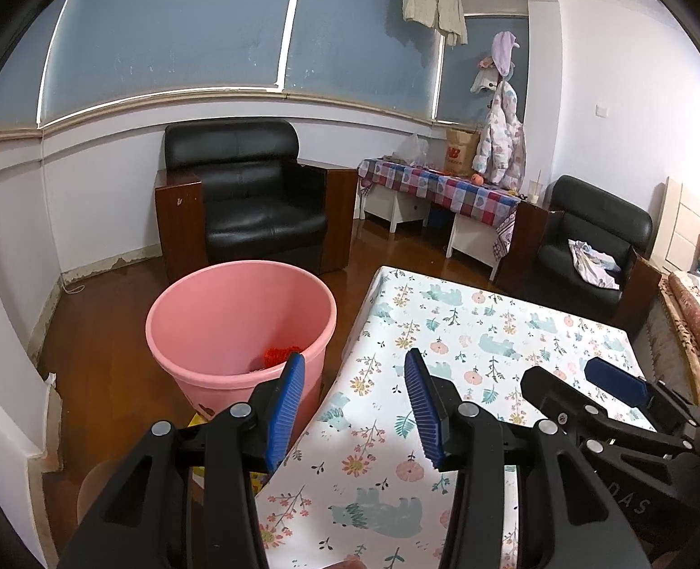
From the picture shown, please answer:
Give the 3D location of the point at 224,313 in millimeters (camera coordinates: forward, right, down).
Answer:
(381, -185, 42)

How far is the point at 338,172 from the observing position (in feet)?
3.765

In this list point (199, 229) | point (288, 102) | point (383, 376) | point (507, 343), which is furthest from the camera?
point (288, 102)

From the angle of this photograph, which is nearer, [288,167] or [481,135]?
[288,167]

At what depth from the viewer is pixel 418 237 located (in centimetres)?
206.8

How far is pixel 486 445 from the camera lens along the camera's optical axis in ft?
0.194

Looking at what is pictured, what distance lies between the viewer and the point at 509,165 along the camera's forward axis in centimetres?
160.4

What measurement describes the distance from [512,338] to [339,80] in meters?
1.982

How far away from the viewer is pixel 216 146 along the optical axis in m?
1.208

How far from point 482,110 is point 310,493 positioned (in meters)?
2.597

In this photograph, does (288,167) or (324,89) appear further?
(324,89)

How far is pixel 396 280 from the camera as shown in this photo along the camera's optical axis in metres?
0.431

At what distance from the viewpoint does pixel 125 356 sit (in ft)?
2.510

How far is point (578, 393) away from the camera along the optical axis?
3.31 inches

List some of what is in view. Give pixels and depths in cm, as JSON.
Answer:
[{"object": "flowered bear-print cloth", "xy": [466, 349], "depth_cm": 31.9}, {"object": "checked cloth", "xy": [439, 191], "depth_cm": 163.6}, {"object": "pink plastic bucket", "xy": [227, 349], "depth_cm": 39.9}, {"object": "black armchair", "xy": [254, 205], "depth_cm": 122.9}]

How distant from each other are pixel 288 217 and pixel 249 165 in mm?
484

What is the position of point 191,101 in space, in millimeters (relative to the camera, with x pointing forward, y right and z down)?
(1098, -876, -1005)

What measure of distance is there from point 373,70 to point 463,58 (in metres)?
0.915
